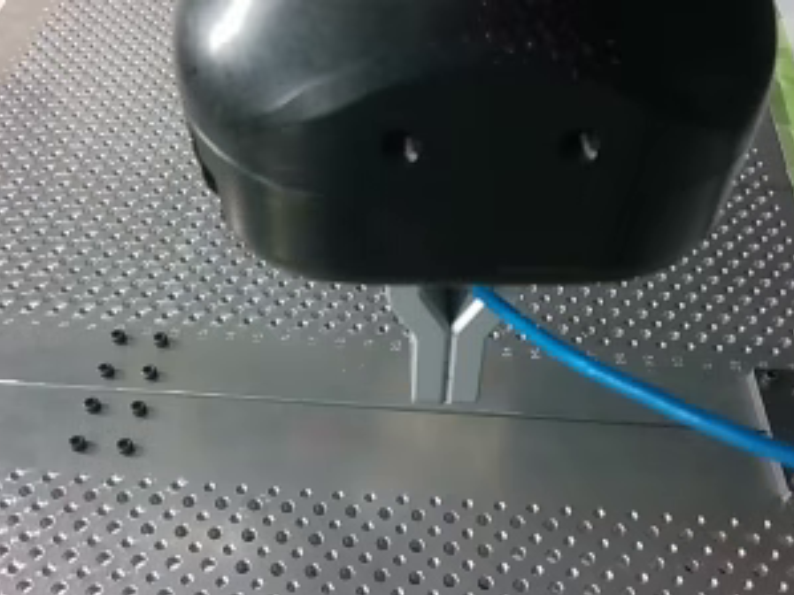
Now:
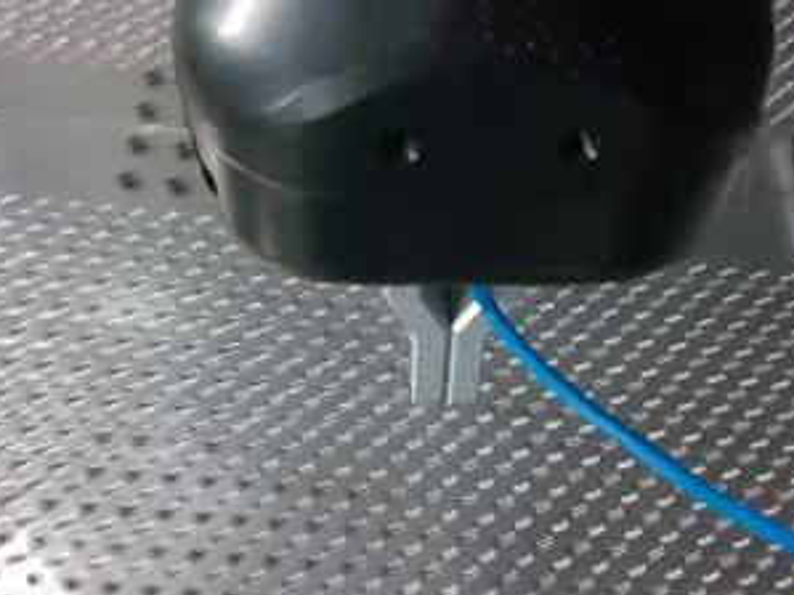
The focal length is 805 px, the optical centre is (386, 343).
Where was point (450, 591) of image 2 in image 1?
out of view
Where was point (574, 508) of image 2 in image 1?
out of view
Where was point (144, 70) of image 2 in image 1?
[113, 329]
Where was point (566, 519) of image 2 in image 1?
out of view
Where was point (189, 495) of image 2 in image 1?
out of view
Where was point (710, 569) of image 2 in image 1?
out of view
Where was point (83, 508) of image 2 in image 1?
out of view
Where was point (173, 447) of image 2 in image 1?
out of view
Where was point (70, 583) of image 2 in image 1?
out of view
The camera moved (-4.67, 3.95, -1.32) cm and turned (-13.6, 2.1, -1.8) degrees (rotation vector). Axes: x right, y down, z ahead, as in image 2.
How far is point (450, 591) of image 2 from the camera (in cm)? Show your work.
Same point in image 1: out of view, so can't triangulate
Depth by eye ≈ 42.1 cm
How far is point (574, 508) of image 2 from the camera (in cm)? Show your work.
Same point in image 1: out of view, so can't triangulate
Depth by eye ≈ 44.6 cm
